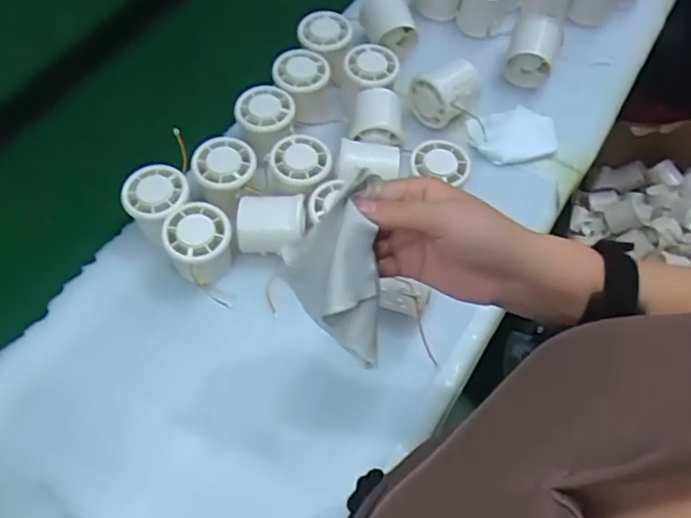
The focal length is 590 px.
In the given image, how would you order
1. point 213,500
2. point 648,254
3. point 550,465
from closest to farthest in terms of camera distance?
point 550,465
point 213,500
point 648,254

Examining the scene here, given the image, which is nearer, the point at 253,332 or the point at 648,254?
the point at 253,332

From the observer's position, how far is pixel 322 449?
1.547 feet

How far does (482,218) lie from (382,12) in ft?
1.50

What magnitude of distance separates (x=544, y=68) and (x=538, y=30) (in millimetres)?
72

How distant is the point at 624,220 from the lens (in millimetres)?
1069

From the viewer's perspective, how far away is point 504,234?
331mm

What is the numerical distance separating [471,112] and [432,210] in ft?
1.12

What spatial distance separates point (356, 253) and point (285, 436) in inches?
8.37

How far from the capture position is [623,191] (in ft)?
3.95

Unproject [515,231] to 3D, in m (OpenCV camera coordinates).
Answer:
(0.096, -0.016, 0.337)

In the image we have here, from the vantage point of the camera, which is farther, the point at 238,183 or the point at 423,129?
the point at 423,129

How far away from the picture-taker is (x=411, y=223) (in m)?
0.33

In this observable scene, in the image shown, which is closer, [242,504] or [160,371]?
[242,504]

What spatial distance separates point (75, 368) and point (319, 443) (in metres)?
0.21

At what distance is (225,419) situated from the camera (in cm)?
48.2

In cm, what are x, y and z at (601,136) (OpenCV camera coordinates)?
(30.8, -14.7, 71.4)

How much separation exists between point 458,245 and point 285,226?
0.22 meters

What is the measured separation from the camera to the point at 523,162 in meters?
0.62

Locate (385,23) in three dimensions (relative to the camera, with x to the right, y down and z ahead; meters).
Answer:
(0.049, -0.287, 0.723)

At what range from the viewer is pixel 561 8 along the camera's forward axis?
70.4 centimetres

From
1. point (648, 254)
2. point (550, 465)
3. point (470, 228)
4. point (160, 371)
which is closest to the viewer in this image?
point (550, 465)

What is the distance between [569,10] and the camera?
0.72m
